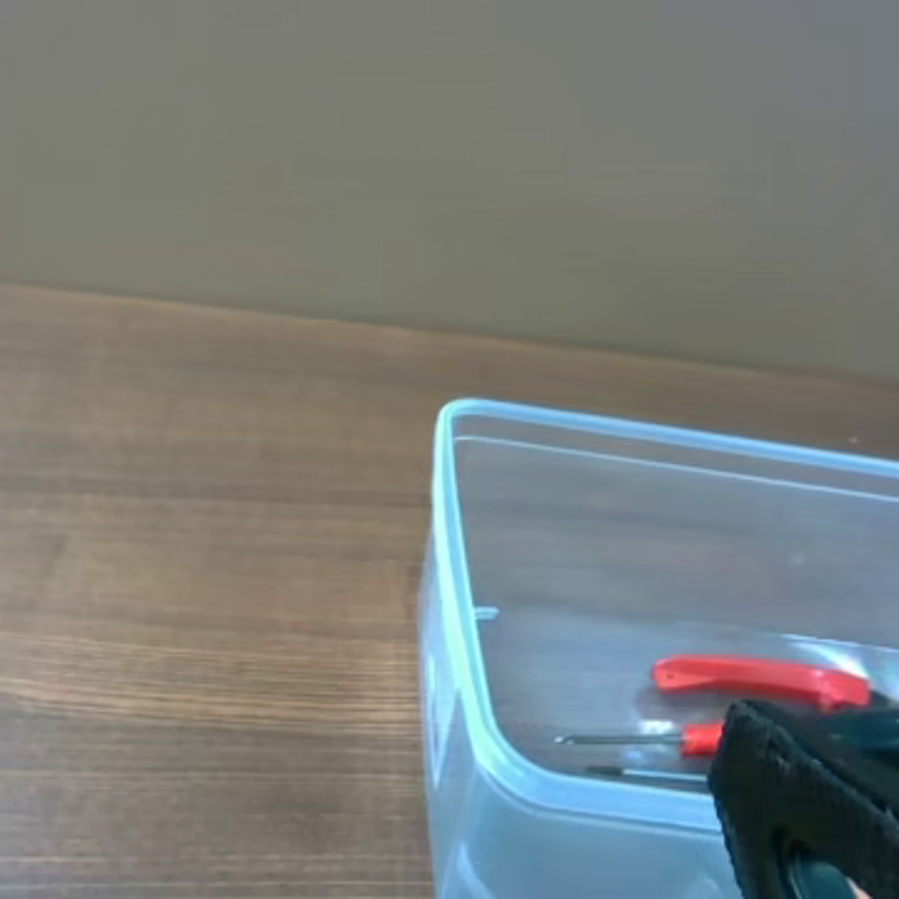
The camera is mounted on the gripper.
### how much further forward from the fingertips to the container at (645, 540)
9.2 inches

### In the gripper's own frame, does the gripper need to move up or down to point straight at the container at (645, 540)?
down

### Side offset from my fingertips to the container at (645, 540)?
5.4 inches to the right

